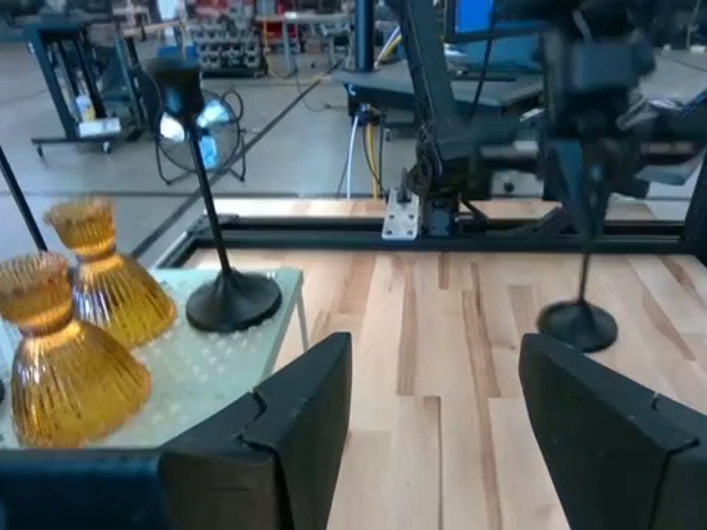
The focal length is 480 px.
**which of pixel (96, 342) and pixel (19, 223) does the camera see from farther away**
For pixel (96, 342) versus pixel (19, 223), the deeper object is pixel (19, 223).

**Give the 3D distance separating pixel (96, 342) and pixel (532, 343).**
The Euclidean distance from pixel (96, 342) to pixel (532, 343) measures 249 millimetres.

**Looking at this photo, what's the depth of pixel (311, 382)?**
From the viewpoint of this photo, pixel (311, 382) is 80 millimetres away.

